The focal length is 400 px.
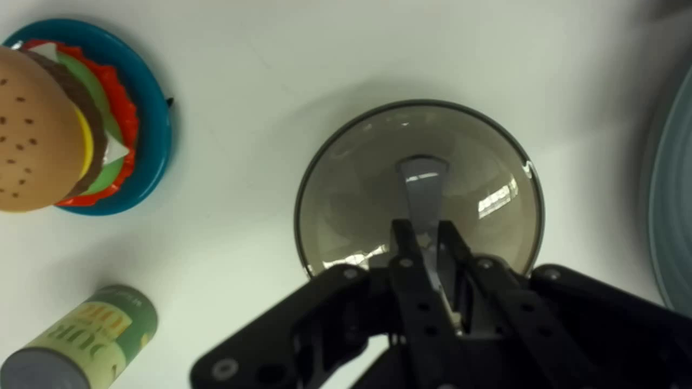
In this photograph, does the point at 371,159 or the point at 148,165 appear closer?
the point at 371,159

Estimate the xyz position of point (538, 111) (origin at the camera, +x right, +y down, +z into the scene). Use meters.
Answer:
(0.094, -0.042, 0.196)

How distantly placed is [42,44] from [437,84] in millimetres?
184

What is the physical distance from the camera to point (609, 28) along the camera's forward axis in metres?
0.184

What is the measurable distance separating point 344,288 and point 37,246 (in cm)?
21.9

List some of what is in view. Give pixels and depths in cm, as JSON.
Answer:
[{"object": "blue plate", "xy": [154, 162], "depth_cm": 20.2}, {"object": "green can", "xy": [97, 335], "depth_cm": 20.2}]

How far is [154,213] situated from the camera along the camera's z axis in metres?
0.224

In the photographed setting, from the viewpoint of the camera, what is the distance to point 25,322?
25.0 cm

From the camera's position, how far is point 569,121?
0.196 meters

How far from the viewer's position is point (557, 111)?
195 millimetres

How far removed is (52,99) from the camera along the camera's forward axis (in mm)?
155

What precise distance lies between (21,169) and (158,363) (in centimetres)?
15.3

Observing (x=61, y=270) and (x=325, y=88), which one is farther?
(x=61, y=270)

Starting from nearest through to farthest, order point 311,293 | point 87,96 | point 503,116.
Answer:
1. point 311,293
2. point 87,96
3. point 503,116

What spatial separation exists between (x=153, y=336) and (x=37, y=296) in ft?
0.247

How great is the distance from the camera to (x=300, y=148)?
208 mm

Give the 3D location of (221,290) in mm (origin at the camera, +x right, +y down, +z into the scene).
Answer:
(-74, 56, 234)

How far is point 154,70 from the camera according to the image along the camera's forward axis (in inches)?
7.94
